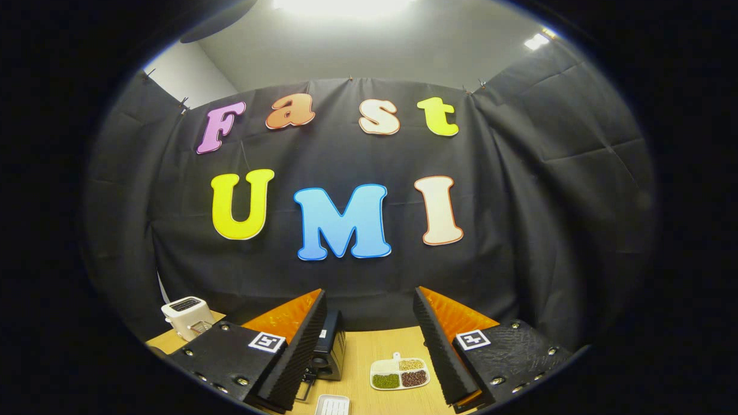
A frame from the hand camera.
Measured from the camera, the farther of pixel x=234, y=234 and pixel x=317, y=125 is pixel x=317, y=125.
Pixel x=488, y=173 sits 0.70 m from the camera.
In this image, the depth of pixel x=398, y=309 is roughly 0.62 m.
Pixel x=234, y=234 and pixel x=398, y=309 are 0.72 m apart.
